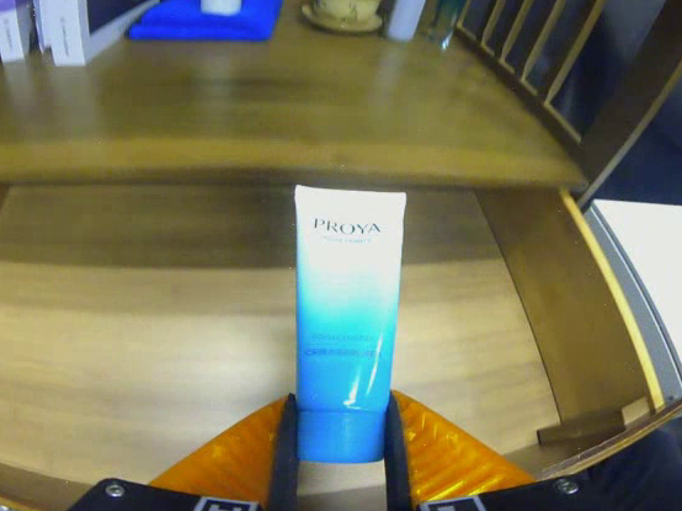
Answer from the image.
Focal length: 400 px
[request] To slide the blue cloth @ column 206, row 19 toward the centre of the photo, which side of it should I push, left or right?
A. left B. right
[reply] A
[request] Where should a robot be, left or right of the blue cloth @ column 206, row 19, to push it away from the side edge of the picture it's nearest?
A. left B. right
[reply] A
